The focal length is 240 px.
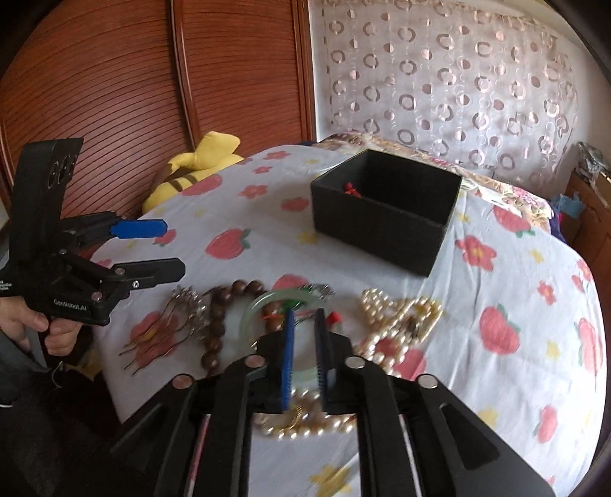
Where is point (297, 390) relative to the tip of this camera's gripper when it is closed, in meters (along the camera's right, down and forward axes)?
(-0.005, 0.046, 0.002)

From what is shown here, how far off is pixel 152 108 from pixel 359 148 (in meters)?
0.991

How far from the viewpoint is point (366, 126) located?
1.877m

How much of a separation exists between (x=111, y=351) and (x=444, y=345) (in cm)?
28.2

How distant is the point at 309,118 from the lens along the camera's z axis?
124.6 cm

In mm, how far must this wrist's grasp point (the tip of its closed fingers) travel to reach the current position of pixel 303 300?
49

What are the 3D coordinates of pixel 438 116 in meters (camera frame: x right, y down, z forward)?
(1.095, -1.153, 1.427)

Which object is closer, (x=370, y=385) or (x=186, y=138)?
(x=370, y=385)

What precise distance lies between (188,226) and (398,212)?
9.85 inches

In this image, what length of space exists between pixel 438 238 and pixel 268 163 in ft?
1.135

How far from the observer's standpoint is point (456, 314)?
16.0 centimetres

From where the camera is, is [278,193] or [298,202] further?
[278,193]

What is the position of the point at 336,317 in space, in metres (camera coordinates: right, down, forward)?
(0.023, 0.042, 0.162)

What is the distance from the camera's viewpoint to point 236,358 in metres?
0.151

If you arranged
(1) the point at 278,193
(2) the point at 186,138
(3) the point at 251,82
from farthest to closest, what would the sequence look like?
(3) the point at 251,82 → (2) the point at 186,138 → (1) the point at 278,193

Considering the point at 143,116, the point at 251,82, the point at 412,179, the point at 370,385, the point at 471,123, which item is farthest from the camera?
the point at 471,123

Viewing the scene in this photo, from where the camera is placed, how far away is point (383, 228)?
0.616 ft

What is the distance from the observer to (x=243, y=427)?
4.8cm

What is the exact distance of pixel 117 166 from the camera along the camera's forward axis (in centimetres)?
56.1

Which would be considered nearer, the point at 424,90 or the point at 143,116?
the point at 143,116

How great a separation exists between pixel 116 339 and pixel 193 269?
110 millimetres

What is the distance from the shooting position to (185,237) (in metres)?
0.262

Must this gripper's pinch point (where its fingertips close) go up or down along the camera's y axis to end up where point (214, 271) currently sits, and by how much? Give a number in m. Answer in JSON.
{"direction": "up", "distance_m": 0.024}

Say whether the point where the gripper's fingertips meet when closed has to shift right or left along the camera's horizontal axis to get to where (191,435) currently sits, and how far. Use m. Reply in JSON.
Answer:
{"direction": "left", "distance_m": 0.035}

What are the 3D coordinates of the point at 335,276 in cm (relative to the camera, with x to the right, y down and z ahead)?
(2.6, 1.6, 20.2)

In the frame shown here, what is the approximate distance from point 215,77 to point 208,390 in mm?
1015

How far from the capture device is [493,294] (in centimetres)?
16.7
